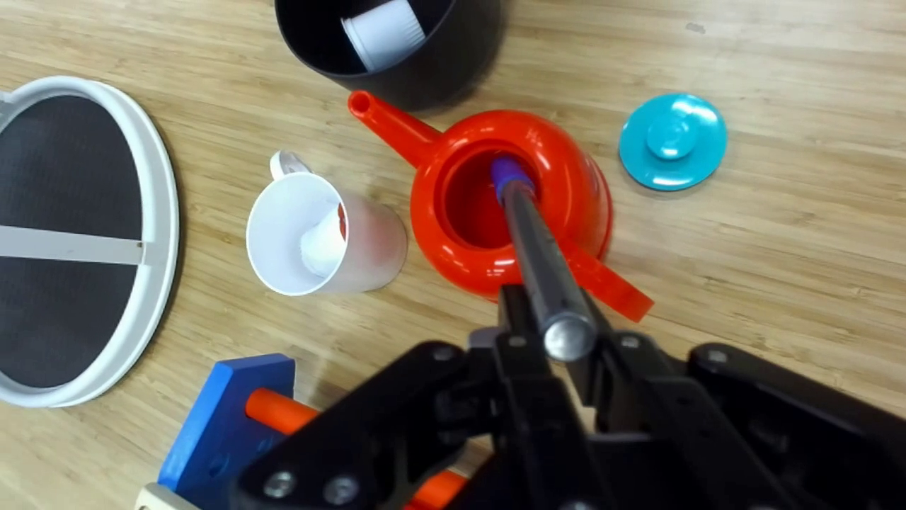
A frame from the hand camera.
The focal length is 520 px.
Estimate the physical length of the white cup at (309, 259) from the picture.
0.097 meters

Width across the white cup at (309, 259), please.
0.069 meters

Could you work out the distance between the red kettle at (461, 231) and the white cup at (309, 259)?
0.114 meters

